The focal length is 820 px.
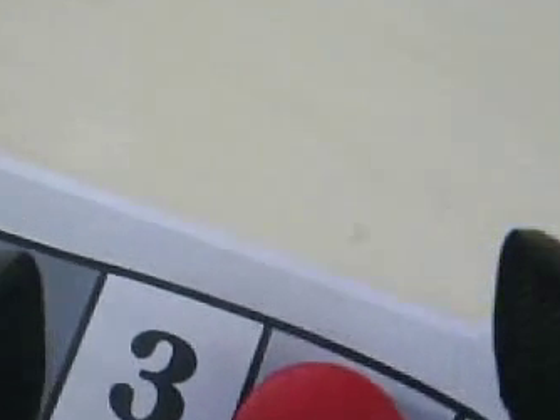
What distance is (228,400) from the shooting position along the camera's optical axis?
213mm

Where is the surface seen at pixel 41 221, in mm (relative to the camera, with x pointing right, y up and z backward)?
(-65, -3, -224)

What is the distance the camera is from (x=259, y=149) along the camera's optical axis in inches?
8.77

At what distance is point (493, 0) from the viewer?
225mm

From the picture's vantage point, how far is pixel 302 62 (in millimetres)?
226

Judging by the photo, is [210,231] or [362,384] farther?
[210,231]

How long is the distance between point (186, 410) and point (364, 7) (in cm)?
11.7

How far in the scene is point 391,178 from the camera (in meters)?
0.219

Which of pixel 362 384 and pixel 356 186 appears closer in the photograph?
pixel 362 384

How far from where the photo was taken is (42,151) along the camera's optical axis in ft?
0.746

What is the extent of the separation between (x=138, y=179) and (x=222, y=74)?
0.037m

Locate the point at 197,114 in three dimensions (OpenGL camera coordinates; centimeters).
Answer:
(-2.3, 2.6, -22.6)

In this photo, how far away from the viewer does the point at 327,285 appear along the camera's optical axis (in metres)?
0.215

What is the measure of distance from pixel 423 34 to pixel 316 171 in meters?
0.048

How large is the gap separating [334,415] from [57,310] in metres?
0.093

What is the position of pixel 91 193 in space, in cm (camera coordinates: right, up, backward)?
(-5.1, 0.4, -22.4)

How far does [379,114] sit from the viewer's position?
222mm

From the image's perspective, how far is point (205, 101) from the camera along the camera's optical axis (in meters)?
0.226

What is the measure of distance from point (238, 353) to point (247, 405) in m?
0.054

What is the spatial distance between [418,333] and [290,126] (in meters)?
0.062

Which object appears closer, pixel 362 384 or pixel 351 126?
pixel 362 384
